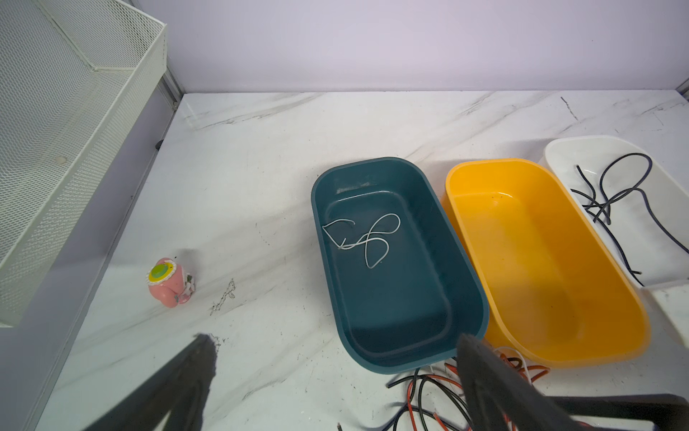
Operator: For the spot at pixel (491, 38) and the yellow tub at (540, 261), whose distance to the camera is larger?
Robot: the spot at pixel (491, 38)
Operator: From this vantage point, how far off is the teal bin at (371, 165)?
Robot: around 35.7 cm
Operator: Is the teal tub at (402, 299) located more distant from the camera compared to the spot at pixel (260, 93)? True or false?
Robot: false
Operator: Depth to the spot at pixel (76, 212), please.
Robot: around 21.9 cm
Operator: is the spot at pixel (553, 98) further away than 130 cm from cam
True or false?
Robot: false
Operator: Checking: how far is the spot at pixel (154, 22) from my camera right now?
Robot: around 29.1 cm
Operator: What's the z-distance of the spot at pixel (274, 291) from the camera?
Robot: around 32.6 cm
